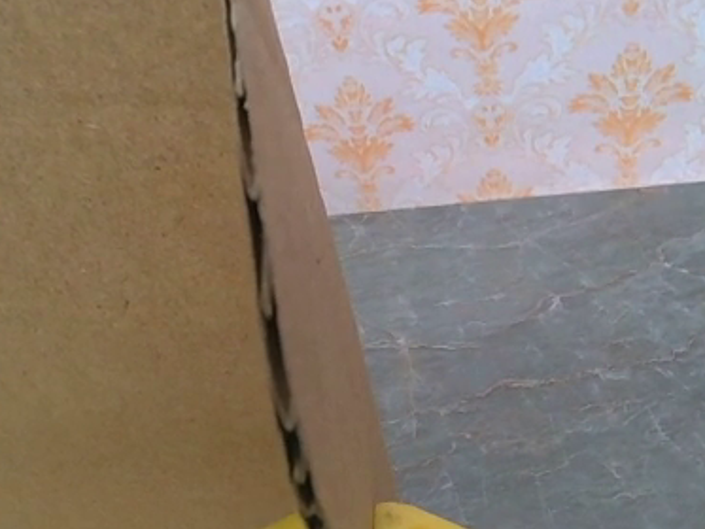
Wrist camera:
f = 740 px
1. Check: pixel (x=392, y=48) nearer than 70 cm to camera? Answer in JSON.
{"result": true}
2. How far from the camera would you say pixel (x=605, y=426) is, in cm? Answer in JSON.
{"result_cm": 25.5}
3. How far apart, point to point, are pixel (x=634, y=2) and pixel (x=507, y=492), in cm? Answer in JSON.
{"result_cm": 24.4}
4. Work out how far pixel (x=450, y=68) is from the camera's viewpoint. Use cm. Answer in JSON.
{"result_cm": 37.8}
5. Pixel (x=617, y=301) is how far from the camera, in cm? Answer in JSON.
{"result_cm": 30.6}
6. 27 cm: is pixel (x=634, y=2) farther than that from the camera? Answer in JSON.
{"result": true}
